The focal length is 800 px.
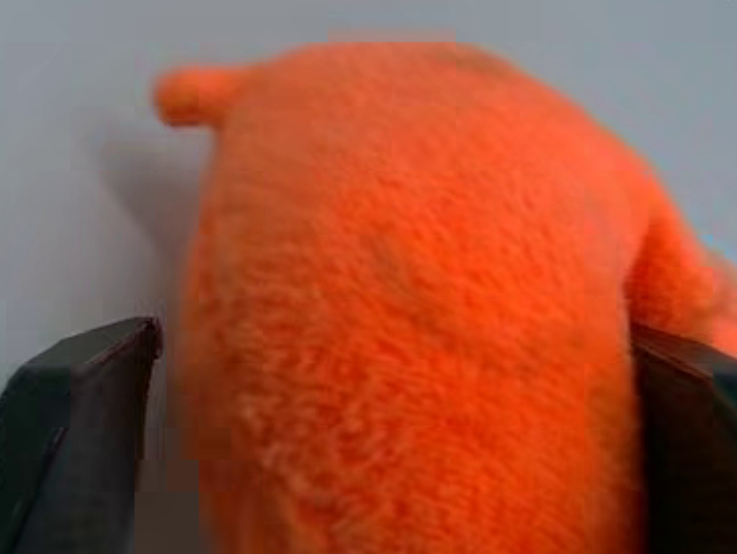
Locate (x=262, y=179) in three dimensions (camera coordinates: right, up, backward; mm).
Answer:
(-12, 11, -89)

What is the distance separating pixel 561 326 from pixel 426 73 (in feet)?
0.125

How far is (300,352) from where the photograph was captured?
77 mm

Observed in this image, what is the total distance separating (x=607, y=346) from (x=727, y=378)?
0.012 meters

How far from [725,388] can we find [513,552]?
2.5 cm

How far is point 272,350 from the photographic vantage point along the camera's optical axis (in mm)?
78

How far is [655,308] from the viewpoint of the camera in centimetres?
9.7

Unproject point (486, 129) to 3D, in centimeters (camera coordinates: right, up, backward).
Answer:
(1.4, 1.7, -9.3)

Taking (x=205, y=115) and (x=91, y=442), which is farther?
(x=205, y=115)

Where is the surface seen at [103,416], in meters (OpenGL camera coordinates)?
(-0.026, -0.014, -0.076)

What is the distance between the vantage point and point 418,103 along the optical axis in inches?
3.74

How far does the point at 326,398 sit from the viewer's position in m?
0.075

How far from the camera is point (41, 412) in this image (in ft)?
0.224

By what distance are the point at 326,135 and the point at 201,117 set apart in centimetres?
3.1

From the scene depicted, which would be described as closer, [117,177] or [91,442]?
[91,442]

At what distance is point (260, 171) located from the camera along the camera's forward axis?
0.296 ft

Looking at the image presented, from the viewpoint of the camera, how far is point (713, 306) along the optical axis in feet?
0.327

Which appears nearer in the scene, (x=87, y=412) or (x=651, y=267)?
(x=87, y=412)

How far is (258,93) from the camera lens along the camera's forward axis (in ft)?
0.339

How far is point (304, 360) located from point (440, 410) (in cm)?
1.4

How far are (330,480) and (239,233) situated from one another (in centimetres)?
2.8
